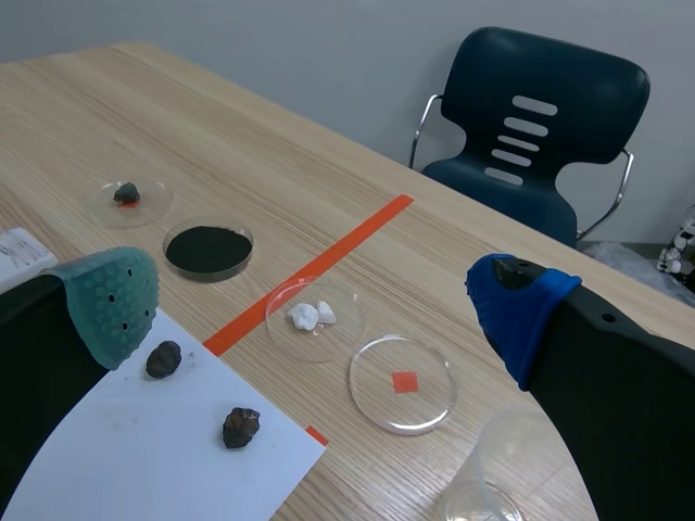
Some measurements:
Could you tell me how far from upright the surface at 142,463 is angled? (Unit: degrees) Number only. 90
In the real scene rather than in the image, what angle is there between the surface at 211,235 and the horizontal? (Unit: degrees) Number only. 3
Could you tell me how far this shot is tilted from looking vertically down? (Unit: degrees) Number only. 46
